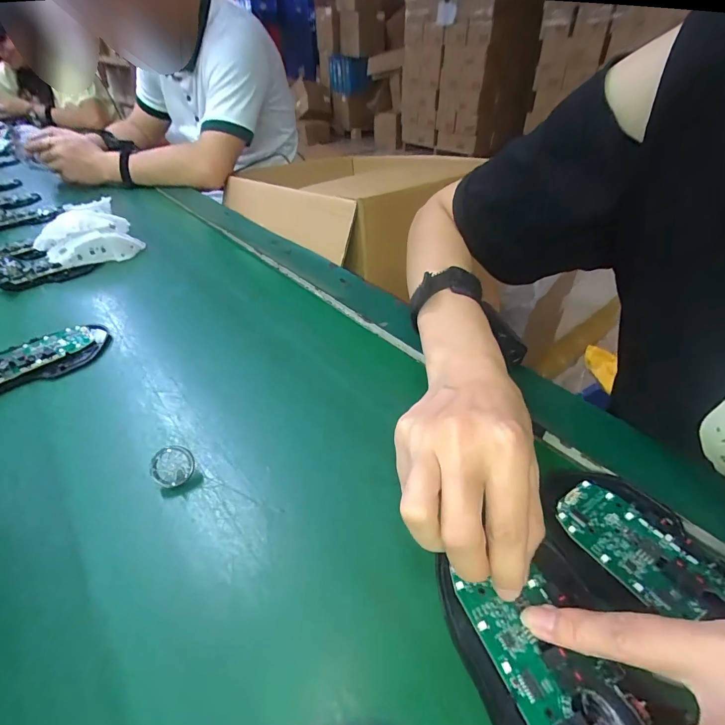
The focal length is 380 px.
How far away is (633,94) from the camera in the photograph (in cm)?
20.7

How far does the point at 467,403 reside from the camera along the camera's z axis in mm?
198

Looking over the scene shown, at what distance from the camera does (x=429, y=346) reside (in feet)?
0.880

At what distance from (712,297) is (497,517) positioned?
24.5cm

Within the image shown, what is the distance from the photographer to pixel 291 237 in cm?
60.9

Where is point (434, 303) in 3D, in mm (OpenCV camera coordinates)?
(55, -45, 294)

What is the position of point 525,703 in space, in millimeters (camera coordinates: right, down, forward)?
(69, 145, 163)

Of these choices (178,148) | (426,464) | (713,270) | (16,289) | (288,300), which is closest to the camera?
(426,464)

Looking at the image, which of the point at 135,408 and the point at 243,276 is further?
the point at 243,276

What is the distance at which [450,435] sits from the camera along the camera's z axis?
0.182m

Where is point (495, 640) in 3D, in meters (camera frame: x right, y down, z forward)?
(0.062, 0.130, 0.179)

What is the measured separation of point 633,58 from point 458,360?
19.7 cm

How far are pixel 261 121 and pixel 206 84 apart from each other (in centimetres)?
16.8

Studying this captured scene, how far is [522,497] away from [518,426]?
0.104 feet

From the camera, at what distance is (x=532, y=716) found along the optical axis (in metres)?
0.160

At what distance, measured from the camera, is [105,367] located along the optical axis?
37.6 centimetres

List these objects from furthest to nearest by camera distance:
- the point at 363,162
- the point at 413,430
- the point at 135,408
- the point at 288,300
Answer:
1. the point at 363,162
2. the point at 288,300
3. the point at 135,408
4. the point at 413,430

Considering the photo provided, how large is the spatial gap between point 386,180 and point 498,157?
0.560 meters

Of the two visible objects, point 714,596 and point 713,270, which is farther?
point 713,270

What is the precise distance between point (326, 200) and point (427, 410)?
1.401ft

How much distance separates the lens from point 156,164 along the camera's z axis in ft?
3.012

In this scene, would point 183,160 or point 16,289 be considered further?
point 183,160

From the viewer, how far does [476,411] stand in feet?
0.624
